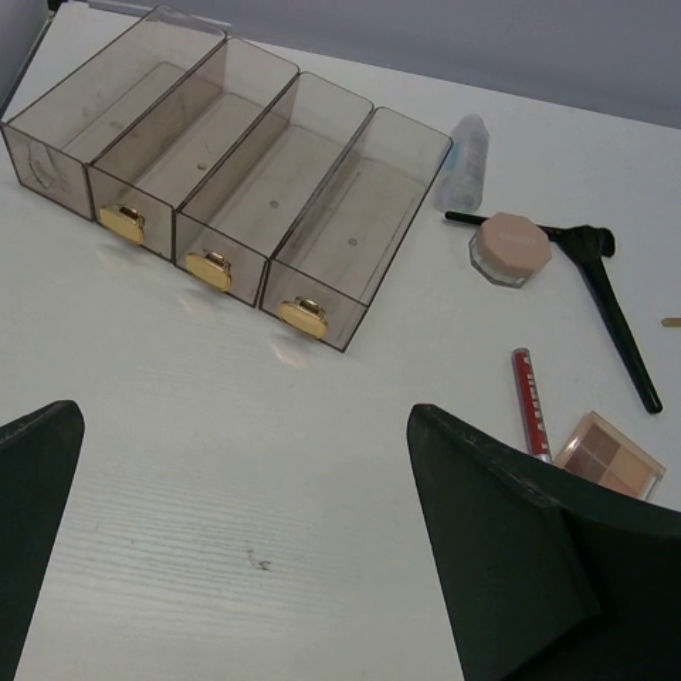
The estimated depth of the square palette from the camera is 42.0 cm.
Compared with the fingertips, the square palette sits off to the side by 26.1 cm right.
